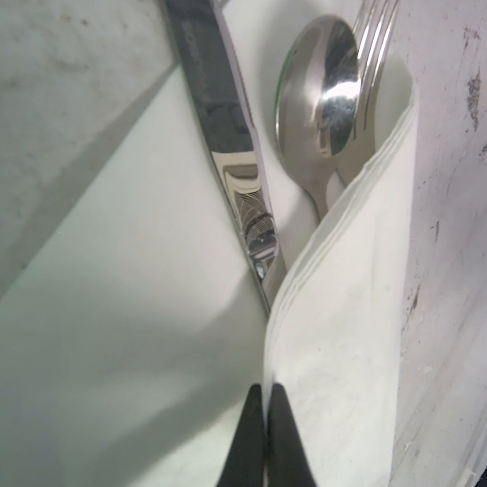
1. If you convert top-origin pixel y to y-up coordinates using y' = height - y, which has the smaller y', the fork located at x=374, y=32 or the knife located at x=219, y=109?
the knife
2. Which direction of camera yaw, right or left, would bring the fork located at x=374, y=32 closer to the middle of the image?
right
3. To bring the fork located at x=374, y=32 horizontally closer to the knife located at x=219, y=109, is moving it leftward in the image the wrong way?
no
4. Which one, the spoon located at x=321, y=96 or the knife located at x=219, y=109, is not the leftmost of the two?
the spoon
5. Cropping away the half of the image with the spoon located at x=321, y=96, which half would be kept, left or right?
left
